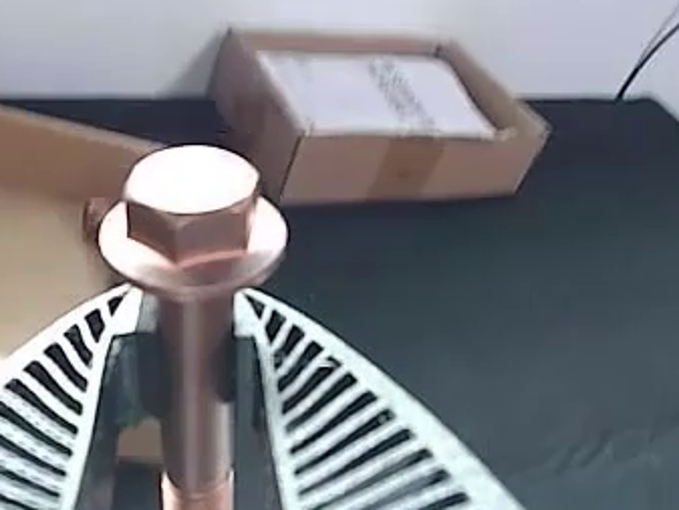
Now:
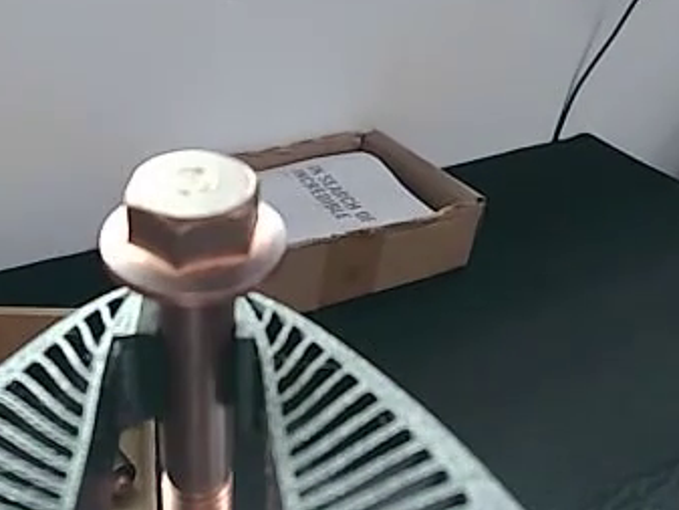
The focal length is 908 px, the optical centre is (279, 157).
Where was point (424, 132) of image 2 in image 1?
[499, 55]
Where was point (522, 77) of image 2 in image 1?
[608, 22]
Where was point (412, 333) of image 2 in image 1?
[450, 244]
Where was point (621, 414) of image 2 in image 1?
[640, 362]
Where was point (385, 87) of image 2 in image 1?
[473, 1]
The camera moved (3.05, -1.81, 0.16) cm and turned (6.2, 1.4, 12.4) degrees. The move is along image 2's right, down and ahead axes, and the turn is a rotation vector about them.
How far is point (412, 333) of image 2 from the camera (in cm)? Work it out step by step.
Same point in image 1: (450, 244)
Lens distortion: small
With the camera's turn undone = (450, 244) rotated by (-6.2, -1.4, -12.4) degrees = (455, 306)
Parallax in x = 455 - 412 = 43 px
Pixels from centre = 455 - 279 = 176 px
Depth = (focal length * move right - pixels from centre * move ahead) / parallax = (908 * 3.05 - 176 * 0.16) / 43 = (2769.4 - 28.16) / 43 = 2741.24 / 43 = 63.7 cm
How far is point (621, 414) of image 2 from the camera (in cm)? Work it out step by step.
Same point in image 1: (640, 362)
Lens distortion: small
With the camera's turn undone = (640, 362) rotated by (-6.2, -1.4, -12.4) degrees = (670, 382)
Parallax in x = 670 - 621 = 49 px
Pixels from centre = 670 - 279 = 391 px
Depth = (focal length * move right - pixels from centre * move ahead) / parallax = (908 * 3.05 - 391 * 0.16) / 49 = (2769.4 - 62.56) / 49 = 2706.84 / 49 = 55.2 cm
